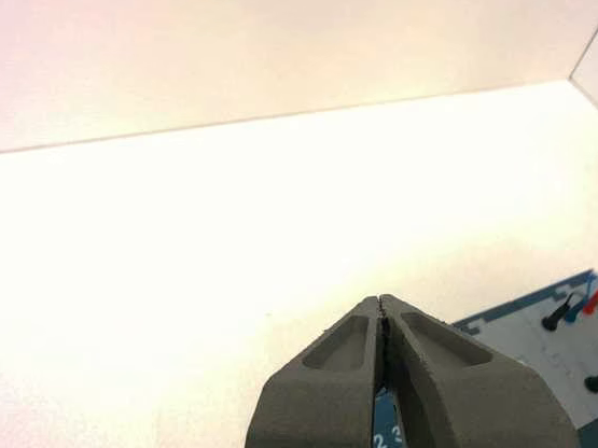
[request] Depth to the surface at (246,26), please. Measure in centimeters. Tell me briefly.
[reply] Looking through the camera, the surface at (246,26) is about 51.9 cm away.
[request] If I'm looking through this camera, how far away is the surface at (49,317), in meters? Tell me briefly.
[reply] The depth of the surface at (49,317) is 0.431 m.
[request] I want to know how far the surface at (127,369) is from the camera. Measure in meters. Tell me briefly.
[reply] The surface at (127,369) has a depth from the camera of 0.408 m.
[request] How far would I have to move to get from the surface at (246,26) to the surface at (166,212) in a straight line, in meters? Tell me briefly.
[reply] The distance separating the surface at (246,26) and the surface at (166,212) is roughly 0.219 m.
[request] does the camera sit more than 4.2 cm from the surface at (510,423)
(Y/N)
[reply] Y.
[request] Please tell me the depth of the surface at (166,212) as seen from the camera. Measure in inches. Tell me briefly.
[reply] From the lens, the surface at (166,212) is about 20.2 in away.
